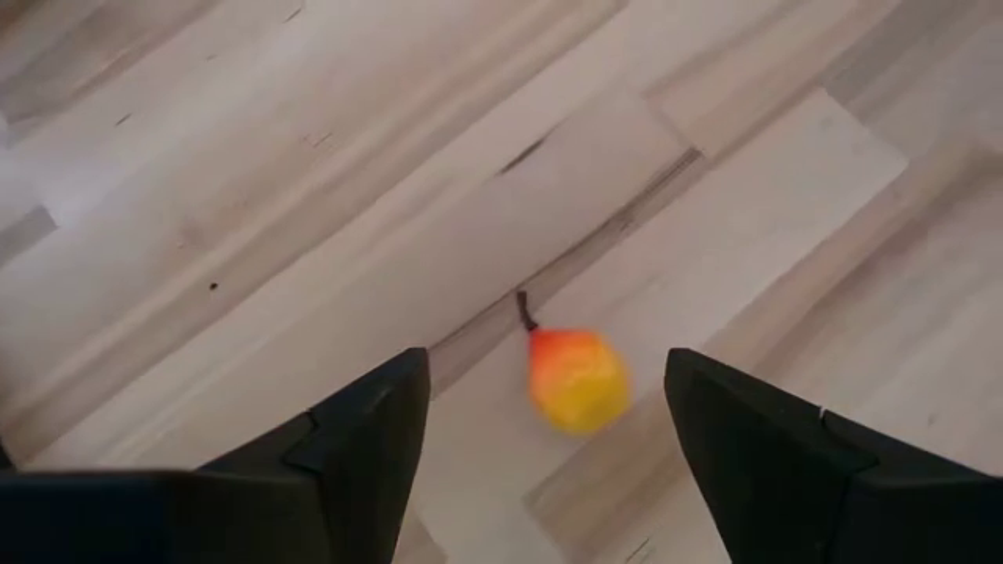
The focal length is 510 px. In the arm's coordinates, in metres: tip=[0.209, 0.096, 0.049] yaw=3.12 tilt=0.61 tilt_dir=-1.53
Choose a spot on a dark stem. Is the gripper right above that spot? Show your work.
Dark stem: pixel (522, 309)
Spot straight below the gripper: (546, 387)
Error right in the image ≈ -0.008 m
Error up in the image ≈ 0.028 m
Image right, in the arm's axes = (cos(yaw), sin(yaw)) = (cos(3.12), sin(3.12)) = (-1.000, 0.022)
Image up, in the arm's axes = (-sin(yaw), cos(yaw)) = (-0.022, -1.000)
Move = error right * image right + error up * image up = -0.008 * (-1.000, 0.022) + 0.028 * (-0.022, -1.000) = (0.007, -0.028) m
Goal = tip + move = (0.209, 0.096) + (0.007, -0.028) = (0.216, 0.068) m
Length of the move = sqrt(0.007^2 + (-0.028)^2) = 0.029 m
Lined up (within 0.02 m)? 0.029 >= 0.02, so no
